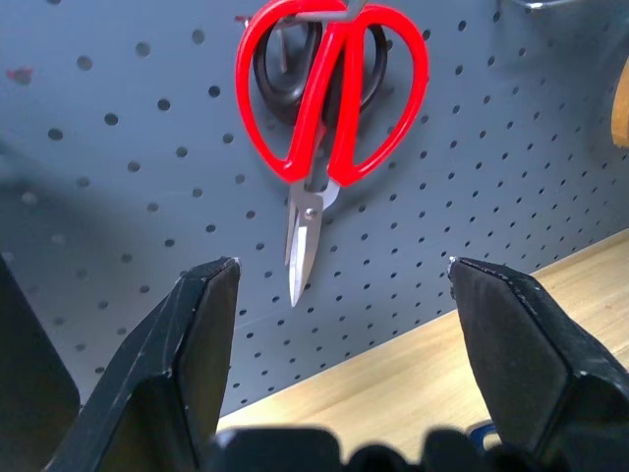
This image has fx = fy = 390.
| depth diff the surface at <281, 352> - the board @ <117, 147> (m) | 0.127 |
| depth diff the surface at <298, 216> - the surface at <73, 78> (m) | 0.047 |
| depth diff the surface at <176, 239> - the surface at <102, 159> (m) | 0.038 |
| the surface at <530, 100> camera depth (m) | 0.261 |
| depth at the surface at <511, 147> (m) | 0.277 |
| Euclidean the surface at <298, 216>–the board @ <117, 147> (m) | 0.095 |
| 3D dist the surface at <511, 147> to the surface at <530, 100> (m) | 0.033 |
